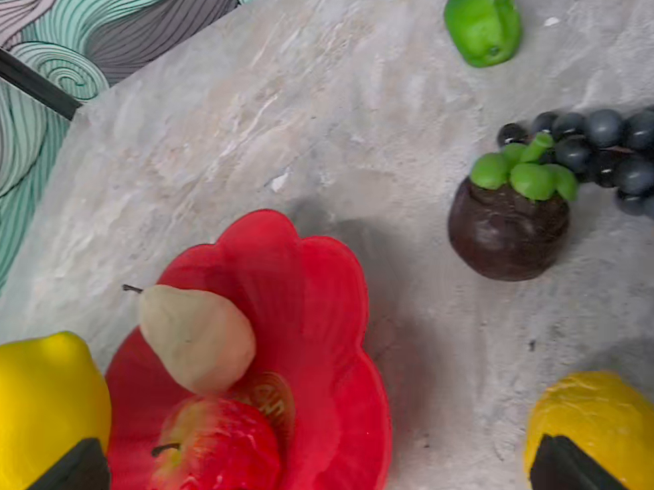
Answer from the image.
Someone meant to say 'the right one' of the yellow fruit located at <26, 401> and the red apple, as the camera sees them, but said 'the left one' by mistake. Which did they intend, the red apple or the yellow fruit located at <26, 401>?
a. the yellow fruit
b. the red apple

b

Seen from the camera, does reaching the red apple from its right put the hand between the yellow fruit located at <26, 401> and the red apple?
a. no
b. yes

a

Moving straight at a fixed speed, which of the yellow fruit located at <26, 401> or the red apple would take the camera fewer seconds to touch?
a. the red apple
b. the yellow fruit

b

